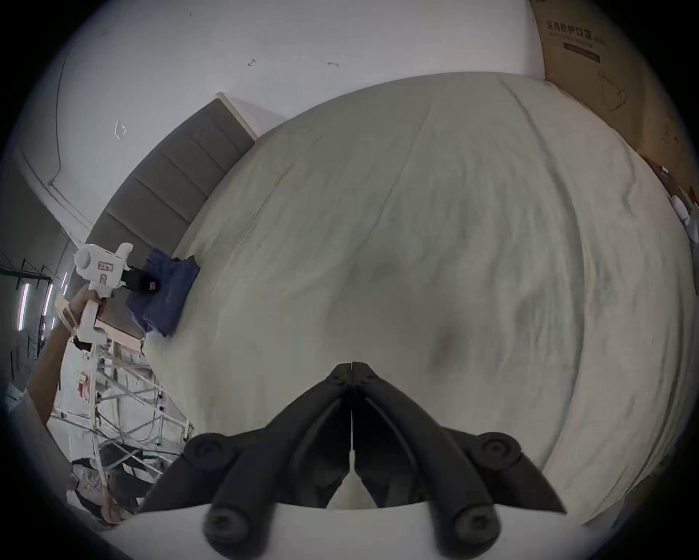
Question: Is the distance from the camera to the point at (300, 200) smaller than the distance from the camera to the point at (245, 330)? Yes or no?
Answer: no

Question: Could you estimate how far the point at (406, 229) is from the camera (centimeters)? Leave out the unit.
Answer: 20.0

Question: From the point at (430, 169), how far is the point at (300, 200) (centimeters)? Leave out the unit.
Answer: 20.0

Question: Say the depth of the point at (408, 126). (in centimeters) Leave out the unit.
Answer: 30.5

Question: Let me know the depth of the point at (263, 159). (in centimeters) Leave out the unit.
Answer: 55.9

